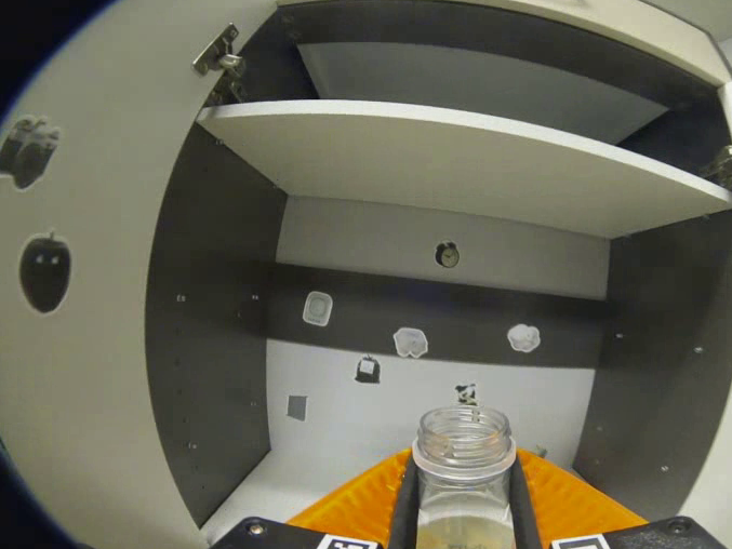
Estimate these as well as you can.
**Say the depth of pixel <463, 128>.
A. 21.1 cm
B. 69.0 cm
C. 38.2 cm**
A

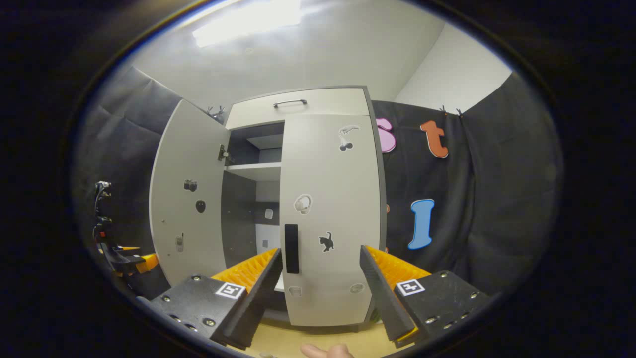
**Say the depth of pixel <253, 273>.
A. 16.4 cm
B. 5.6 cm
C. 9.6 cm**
C

